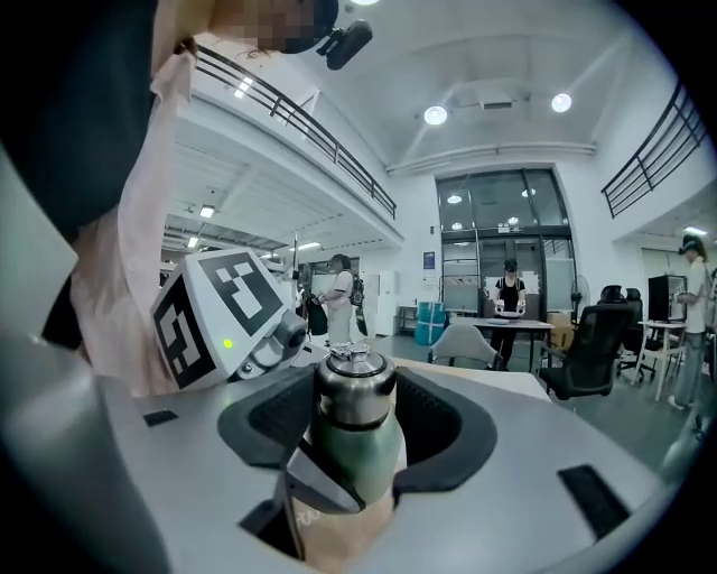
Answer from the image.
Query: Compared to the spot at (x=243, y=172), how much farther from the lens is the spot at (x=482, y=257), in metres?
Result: 1.77 meters
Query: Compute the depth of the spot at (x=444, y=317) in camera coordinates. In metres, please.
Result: 3.04 meters
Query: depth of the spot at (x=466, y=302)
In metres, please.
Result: 3.55 meters
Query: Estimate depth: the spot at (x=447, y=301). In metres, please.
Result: 3.77 meters
